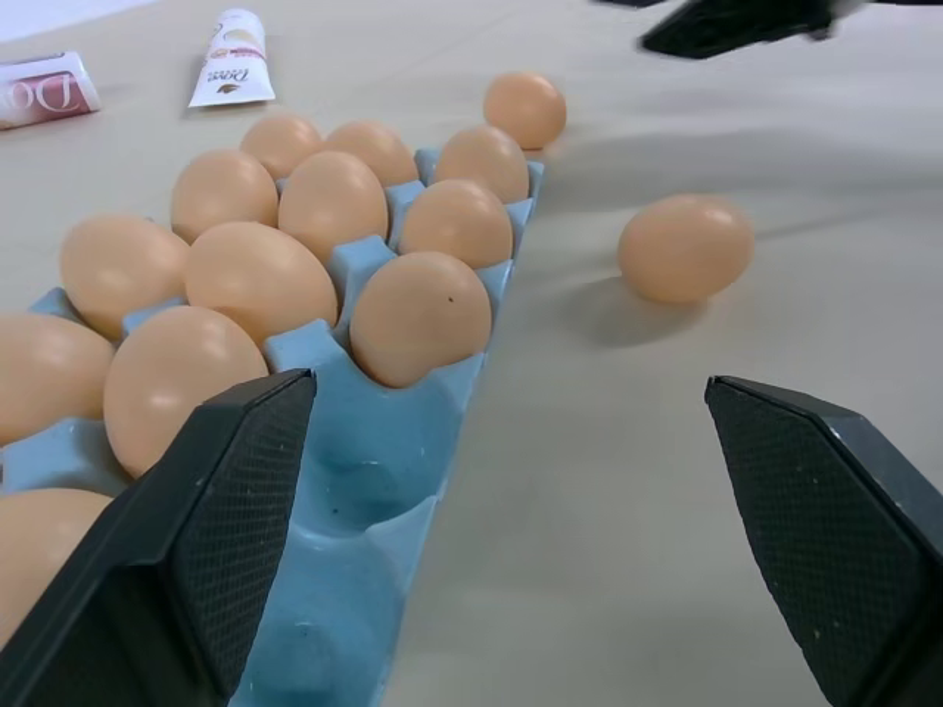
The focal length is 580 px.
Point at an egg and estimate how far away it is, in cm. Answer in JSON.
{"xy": [420, 320], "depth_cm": 16.6}
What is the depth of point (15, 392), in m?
0.141
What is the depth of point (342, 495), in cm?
15.6
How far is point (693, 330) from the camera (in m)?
0.215
